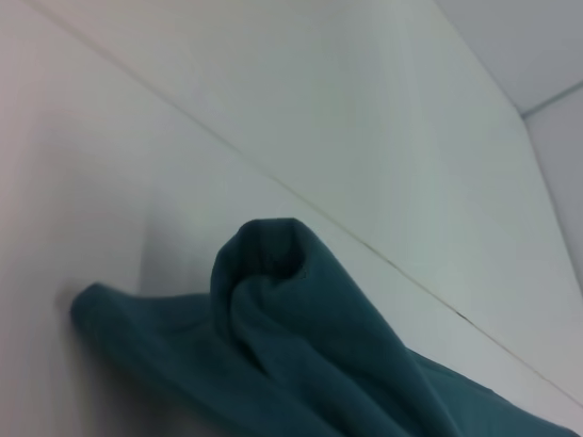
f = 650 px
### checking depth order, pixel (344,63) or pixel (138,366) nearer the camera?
pixel (138,366)

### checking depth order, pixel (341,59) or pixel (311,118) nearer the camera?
pixel (311,118)

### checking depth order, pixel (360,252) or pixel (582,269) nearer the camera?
pixel (360,252)

